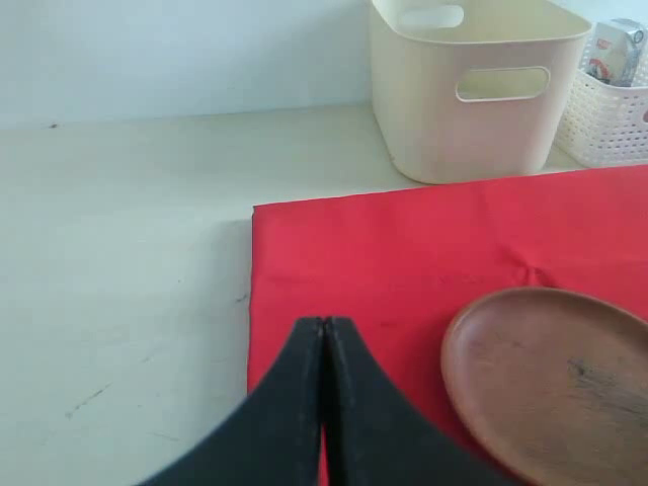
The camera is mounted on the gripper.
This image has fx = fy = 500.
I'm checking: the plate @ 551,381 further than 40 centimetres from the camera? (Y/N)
N
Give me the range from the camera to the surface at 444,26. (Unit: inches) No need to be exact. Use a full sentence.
The z-distance from the camera to the surface at 444,26 is 24 inches.
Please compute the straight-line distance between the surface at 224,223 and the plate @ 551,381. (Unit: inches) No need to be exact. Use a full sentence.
Taking depth into account, the surface at 224,223 and the plate @ 551,381 are 11 inches apart.
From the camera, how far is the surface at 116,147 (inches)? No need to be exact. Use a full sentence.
Relative to the camera, the surface at 116,147 sits at a depth of 23 inches.
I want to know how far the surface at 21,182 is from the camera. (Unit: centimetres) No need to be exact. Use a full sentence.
The distance from the camera to the surface at 21,182 is 51 centimetres.
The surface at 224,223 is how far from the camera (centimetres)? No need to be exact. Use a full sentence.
Measured from the camera, the surface at 224,223 is 44 centimetres away.
